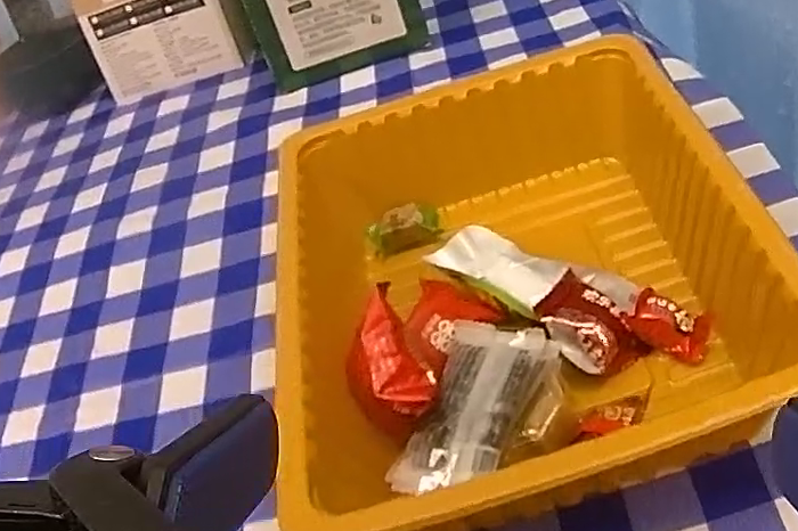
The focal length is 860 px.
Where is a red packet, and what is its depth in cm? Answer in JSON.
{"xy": [391, 383], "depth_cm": 35.2}
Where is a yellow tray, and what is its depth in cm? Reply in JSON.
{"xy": [575, 152], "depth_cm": 50.6}
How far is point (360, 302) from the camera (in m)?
0.45
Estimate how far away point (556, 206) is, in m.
0.49
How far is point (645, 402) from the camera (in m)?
0.36
